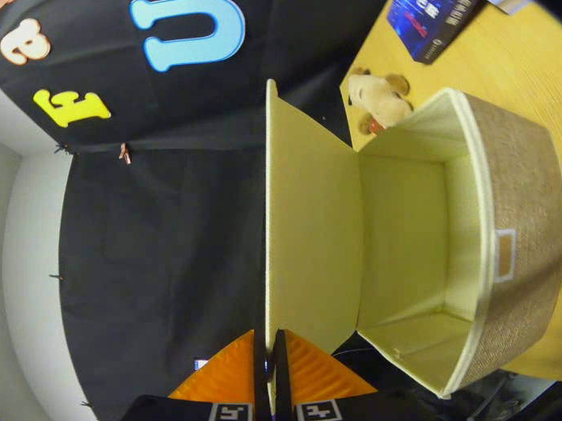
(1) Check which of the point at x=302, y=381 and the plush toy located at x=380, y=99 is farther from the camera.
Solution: plush toy located at x=380, y=99
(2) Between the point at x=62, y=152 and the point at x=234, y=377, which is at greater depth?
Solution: point at x=62, y=152
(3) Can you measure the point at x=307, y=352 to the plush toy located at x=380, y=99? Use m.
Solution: 0.551
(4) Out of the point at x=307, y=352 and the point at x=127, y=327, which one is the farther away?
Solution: point at x=127, y=327
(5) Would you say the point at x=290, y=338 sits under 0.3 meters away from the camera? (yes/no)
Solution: Yes
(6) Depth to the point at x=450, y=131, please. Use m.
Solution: 0.227
